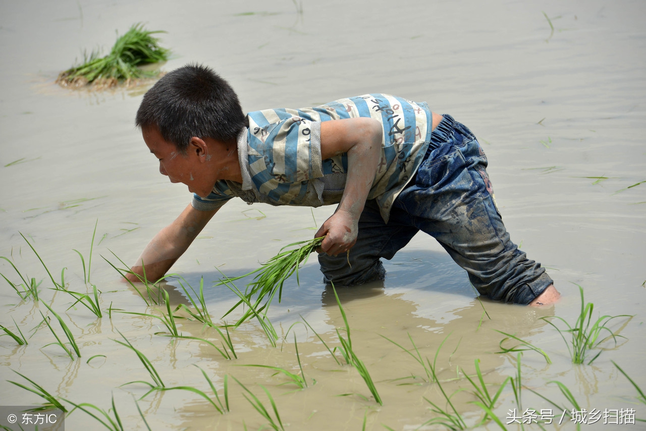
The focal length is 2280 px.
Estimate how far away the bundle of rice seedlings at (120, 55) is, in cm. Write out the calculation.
Endpoints: (65, 85), (162, 30)
Physical span ≈ 35.3 cm
Apparent span = √((162 − 65)² + (85 − 30)²) = 112 px
Depth = focal length × physical span / apparent span = 2280 × 35.3 / 112 = 718.6 cm
